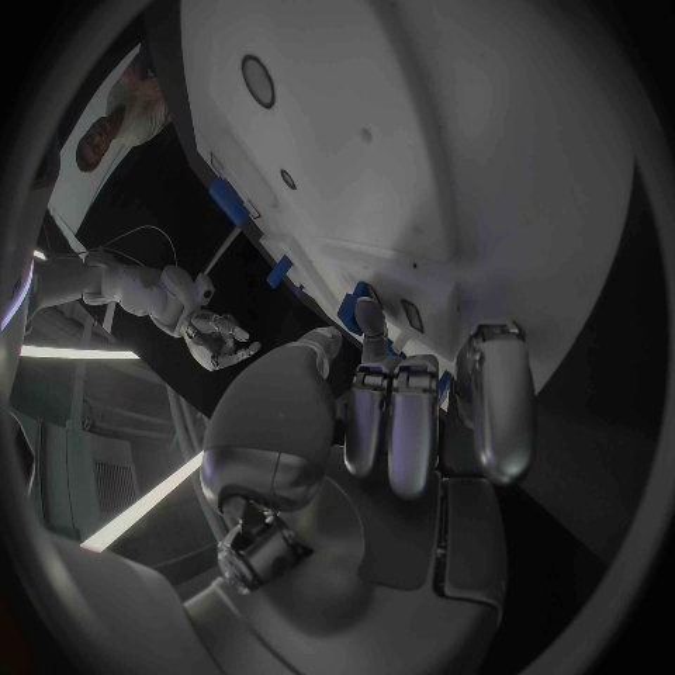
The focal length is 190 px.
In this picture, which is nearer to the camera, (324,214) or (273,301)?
(324,214)

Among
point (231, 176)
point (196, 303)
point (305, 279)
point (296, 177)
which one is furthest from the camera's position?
point (196, 303)

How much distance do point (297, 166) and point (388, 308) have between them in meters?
0.091

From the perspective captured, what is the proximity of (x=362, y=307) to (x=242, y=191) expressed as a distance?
139 millimetres

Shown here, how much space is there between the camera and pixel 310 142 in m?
0.062

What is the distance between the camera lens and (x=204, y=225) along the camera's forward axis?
932 millimetres

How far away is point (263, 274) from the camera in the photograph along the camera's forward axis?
1178mm

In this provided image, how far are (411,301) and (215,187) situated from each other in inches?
9.74

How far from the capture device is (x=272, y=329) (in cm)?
120.6

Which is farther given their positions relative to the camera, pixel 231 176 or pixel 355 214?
pixel 231 176

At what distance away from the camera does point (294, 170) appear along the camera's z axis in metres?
0.086

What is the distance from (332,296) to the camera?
258 mm

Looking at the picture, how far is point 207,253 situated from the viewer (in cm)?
102.8

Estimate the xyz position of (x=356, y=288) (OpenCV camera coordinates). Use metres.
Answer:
(0.011, -0.027, 0.132)

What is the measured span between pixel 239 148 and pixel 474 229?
178 millimetres

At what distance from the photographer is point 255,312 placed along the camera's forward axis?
118.3cm

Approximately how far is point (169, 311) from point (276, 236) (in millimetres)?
268

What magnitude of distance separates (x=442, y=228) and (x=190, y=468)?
2329 millimetres

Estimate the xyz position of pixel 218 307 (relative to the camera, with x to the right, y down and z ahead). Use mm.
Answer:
(-794, -161, 1101)

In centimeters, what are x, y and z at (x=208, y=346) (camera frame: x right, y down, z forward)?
(-26.2, 1.4, 33.0)

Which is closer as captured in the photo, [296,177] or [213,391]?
[296,177]

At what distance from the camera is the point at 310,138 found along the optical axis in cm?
6.0

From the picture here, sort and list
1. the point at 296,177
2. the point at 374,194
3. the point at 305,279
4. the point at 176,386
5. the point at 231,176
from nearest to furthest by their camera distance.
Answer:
the point at 374,194 < the point at 296,177 < the point at 231,176 < the point at 305,279 < the point at 176,386
